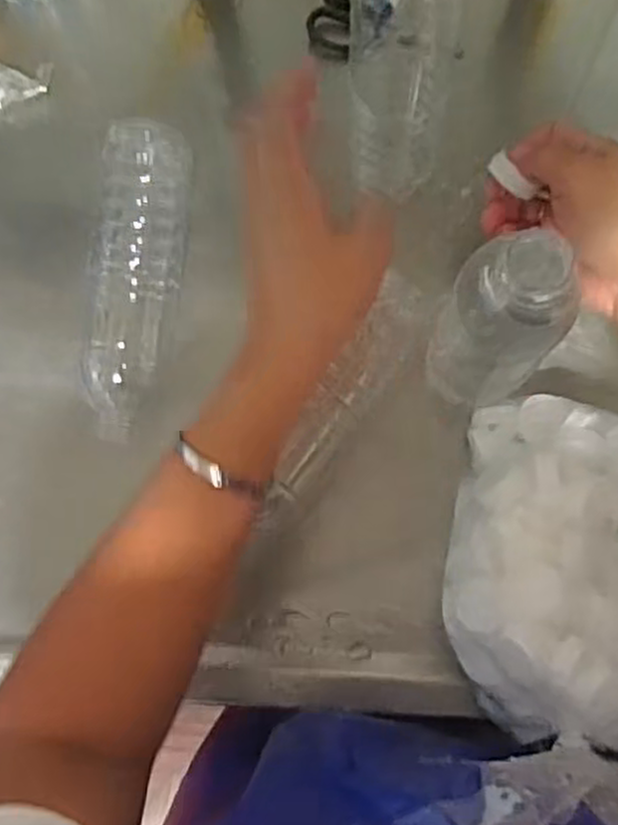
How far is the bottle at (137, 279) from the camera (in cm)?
51.1
